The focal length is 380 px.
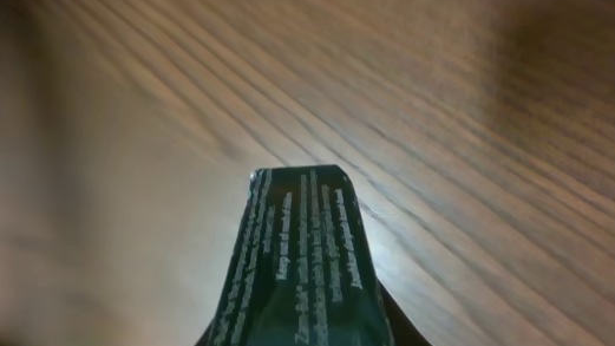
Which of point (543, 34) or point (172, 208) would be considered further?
point (172, 208)

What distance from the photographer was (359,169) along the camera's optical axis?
213mm

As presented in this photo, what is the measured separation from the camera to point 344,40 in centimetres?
20.2

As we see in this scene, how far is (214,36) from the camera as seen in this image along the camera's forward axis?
9.32 inches

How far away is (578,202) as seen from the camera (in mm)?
173

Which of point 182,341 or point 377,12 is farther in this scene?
point 182,341

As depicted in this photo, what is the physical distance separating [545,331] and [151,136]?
0.267 meters

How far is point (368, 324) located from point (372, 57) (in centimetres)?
16.0

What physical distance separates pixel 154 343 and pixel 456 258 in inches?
10.10

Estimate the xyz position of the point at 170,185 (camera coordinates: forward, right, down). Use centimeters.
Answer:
(27.8, -10.0, 0.9)

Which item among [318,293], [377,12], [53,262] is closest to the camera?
[318,293]

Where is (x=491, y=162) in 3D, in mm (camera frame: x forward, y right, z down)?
(184, 88, -5)

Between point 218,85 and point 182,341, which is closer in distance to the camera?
point 218,85

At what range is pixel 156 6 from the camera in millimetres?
252

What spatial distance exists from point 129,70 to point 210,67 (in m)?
0.075

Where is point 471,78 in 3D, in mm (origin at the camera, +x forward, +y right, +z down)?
(181, 77, -45)

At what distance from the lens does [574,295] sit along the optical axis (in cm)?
18.1

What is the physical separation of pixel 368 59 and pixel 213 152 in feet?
0.393

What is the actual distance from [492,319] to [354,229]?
6.15 inches

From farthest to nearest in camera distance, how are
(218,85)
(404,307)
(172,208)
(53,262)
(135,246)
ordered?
1. (53,262)
2. (135,246)
3. (172,208)
4. (218,85)
5. (404,307)

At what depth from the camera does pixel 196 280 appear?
28.5 centimetres

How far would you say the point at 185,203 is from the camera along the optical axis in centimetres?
27.5

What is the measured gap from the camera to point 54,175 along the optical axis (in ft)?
1.107
